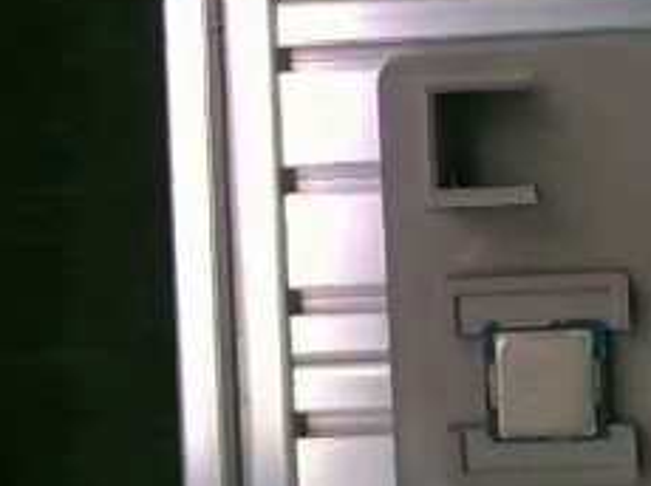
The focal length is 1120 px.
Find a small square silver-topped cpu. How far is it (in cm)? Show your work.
Location: (544, 374)
Edges: (488, 381), (604, 381)
Size in pixels = 604 - 488 = 116 px
Actual size ~ 3.5 cm
Depth = focal length * actual size / size in pixels = 1120 * 3.5 / 116 = 33.8 cm
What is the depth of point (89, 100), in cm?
123.3
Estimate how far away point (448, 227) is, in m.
0.36
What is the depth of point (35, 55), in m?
1.24
